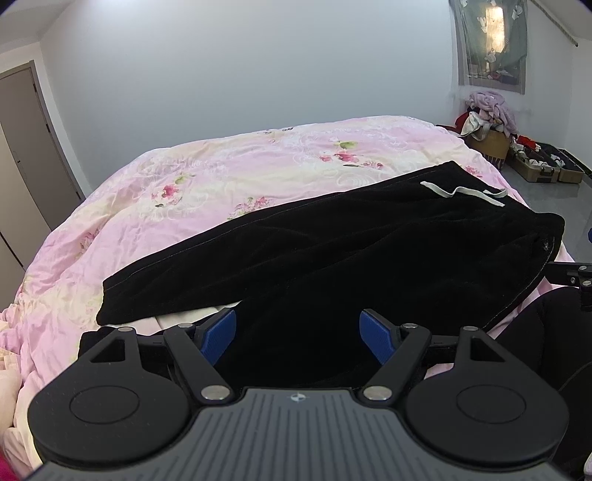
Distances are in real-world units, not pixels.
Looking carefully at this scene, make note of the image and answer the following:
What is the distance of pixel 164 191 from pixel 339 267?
0.696 meters

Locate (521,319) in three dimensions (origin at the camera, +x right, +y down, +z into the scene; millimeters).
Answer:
(317, 102, 284)

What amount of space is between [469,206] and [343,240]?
29.4 centimetres

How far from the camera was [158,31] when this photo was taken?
1.494 meters

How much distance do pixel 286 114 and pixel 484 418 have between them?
86.62 inches

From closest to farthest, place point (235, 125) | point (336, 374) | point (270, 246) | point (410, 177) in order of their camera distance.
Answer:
point (336, 374), point (270, 246), point (410, 177), point (235, 125)

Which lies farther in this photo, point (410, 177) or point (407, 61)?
point (407, 61)

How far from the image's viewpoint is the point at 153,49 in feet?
5.242

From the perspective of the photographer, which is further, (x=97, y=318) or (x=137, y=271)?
(x=137, y=271)

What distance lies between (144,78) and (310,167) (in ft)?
6.785

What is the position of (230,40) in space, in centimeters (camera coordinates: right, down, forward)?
(-50.0, -154.4, 158.5)

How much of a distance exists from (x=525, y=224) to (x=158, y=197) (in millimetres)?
1010

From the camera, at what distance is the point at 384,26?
145.5cm

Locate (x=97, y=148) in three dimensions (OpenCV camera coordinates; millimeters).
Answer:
(-2114, -1049, 2208)

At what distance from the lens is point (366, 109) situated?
6.232ft

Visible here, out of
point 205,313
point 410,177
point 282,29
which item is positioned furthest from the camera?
point 282,29

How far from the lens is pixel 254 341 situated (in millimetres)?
357

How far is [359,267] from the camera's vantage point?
0.420 meters

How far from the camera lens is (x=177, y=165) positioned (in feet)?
3.254

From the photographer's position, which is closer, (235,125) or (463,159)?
(463,159)

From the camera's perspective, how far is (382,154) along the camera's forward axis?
759 mm

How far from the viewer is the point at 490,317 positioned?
1.059 feet

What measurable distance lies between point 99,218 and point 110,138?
2.101m
